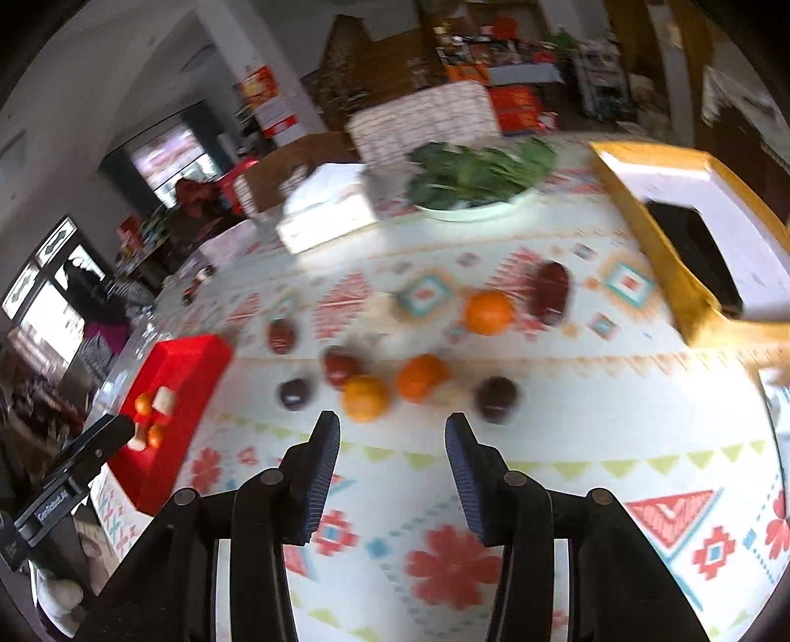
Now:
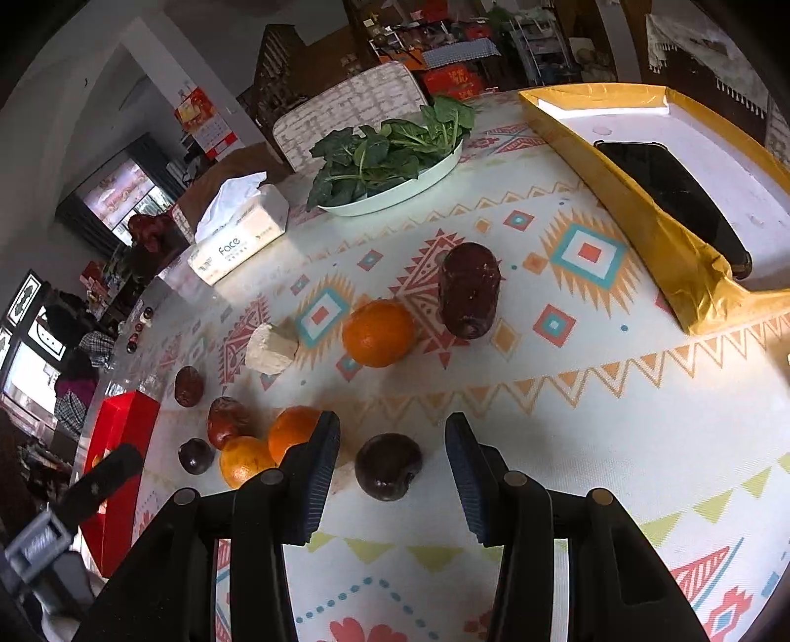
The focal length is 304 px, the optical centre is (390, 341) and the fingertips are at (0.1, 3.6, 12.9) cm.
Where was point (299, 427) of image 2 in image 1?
[433, 369]
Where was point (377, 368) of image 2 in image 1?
[484, 337]
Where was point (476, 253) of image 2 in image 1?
[559, 269]
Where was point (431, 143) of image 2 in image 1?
[522, 177]
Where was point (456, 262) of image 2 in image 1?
[547, 273]
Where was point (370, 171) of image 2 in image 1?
[465, 187]
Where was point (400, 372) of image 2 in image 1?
[500, 342]
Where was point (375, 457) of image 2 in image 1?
[491, 390]
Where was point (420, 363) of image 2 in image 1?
[514, 338]
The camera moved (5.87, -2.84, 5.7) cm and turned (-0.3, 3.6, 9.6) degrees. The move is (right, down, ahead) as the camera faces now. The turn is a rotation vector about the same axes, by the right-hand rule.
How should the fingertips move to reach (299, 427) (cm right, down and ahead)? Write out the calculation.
Same point in image 1: (433, 369)
Lens distortion: small
With the camera's turn undone = (433, 369) rotated by (0.3, -3.6, -9.6) degrees = (418, 361)
Shift in x = 418 − 299 = 119 px
Pixels from centre = 418 − 390 = 28 px
Depth = (focal length × move right − pixels from centre × move ahead) ÷ shift = (304 × 5.87 − 28 × 5.7) ÷ 119 = (1784.48 − 159.6) ÷ 119 = 1624.88 ÷ 119 = 13.7 cm
Right of the camera ≈ -4.3 cm
Down from the camera ≈ 4.1 cm
From the fingertips = (right, down, depth) − fingertips = (-4.3, 4.1, 13.7) − (0.1, 3.6, 12.9) = (-4.4, 0.5, 0.8) cm
Would closing now pinch that exact spot? maybe
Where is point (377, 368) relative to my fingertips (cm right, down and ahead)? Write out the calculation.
Same point in image 1: (484, 337)
Lens distortion: small
With the camera's turn undone = (484, 337) rotated by (0.3, -3.6, -9.6) degrees = (461, 322)
Shift in x = 461 − 377 = 84 px
Pixels from centre = 461 − 390 = 71 px
Depth = (focal length × move right − pixels from centre × move ahead) ÷ shift = (304 × 5.87 − 71 × 5.7) ÷ 84 = (1784.48 − 404.7) ÷ 84 = 1379.78 ÷ 84 = 16.4 cm
Right of the camera = (x − centre x) × depth ÷ focal length = (377 − 390) × 16.4 ÷ 304 = -0.7 cm
Down from the camera = (y − centre y) × depth ÷ focal length = (368 − 341) × 16.4 ÷ 304 = 1.5 cm
From the fingertips = (right, down, depth) − fingertips = (-0.7, 1.5, 16.4) − (0.1, 3.6, 12.9) = (-0.8, -2.1, 3.5) cm
Would closing now pinch that exact spot? no
